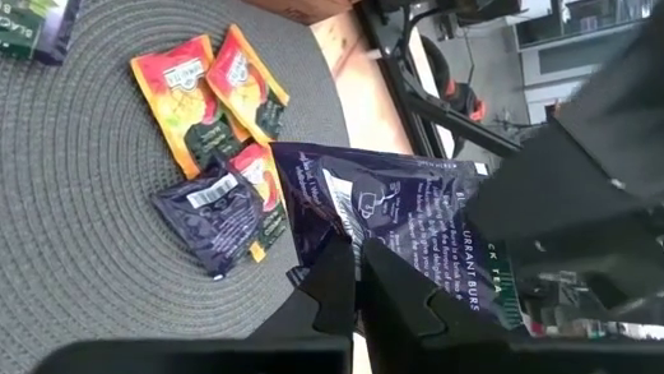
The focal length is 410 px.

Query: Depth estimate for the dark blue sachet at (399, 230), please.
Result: 11.4 cm or so.
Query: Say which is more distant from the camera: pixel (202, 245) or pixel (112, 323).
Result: The farther one is pixel (202, 245).
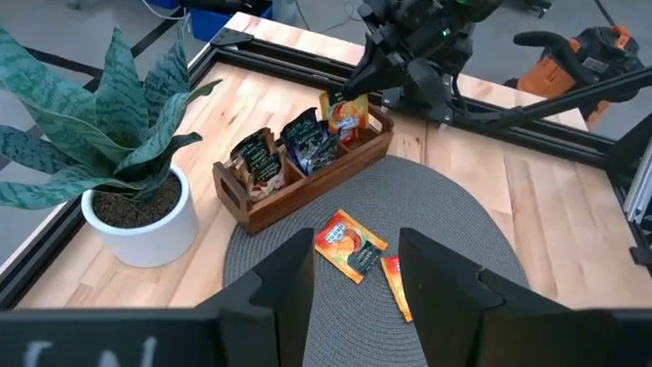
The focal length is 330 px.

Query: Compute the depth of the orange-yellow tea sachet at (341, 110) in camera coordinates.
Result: Approximately 44.7 cm.
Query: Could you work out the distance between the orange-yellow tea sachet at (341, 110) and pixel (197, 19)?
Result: It's about 192.2 cm.
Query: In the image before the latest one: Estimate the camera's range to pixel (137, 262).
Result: 22.4 cm.
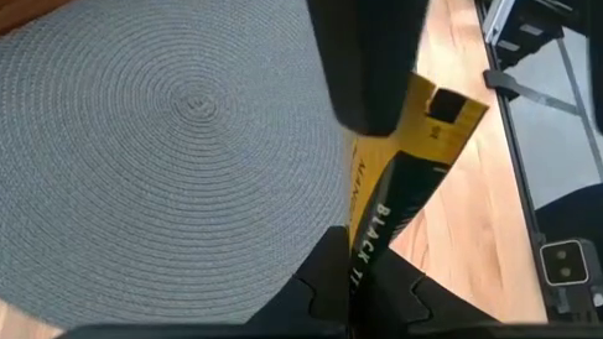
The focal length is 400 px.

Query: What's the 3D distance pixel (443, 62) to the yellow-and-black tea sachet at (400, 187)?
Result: roughly 47.8 cm
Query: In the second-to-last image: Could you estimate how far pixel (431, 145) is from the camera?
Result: That's 54.6 cm.
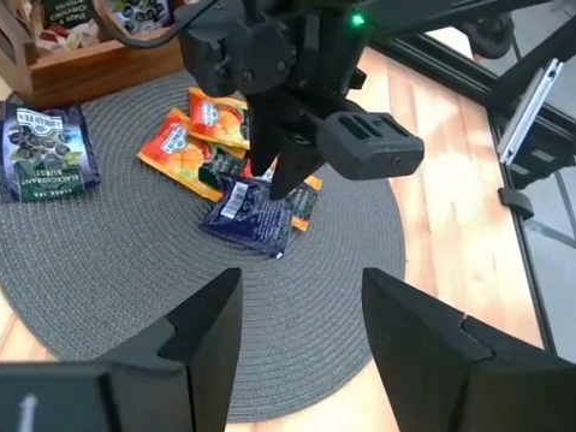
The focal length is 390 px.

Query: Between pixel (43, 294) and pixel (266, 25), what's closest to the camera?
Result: Pixel (266, 25), by the look of it.
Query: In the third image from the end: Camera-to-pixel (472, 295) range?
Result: Pixel (472, 295) sits about 6.3 cm away.
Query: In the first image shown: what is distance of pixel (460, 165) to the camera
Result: It's 12.5 cm away.
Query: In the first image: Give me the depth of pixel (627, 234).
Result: I'd say 14.5 cm.
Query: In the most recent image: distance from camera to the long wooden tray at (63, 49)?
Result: The camera is 26.4 cm from the long wooden tray at (63, 49).
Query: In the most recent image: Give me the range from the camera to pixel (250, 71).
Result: Looks like 19.7 cm.
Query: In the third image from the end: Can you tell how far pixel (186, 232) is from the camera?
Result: Depth: 35.1 cm.
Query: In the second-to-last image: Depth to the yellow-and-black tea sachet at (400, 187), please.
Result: The camera is 6.8 cm from the yellow-and-black tea sachet at (400, 187).
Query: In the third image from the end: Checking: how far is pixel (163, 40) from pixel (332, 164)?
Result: They're about 205.2 cm apart.
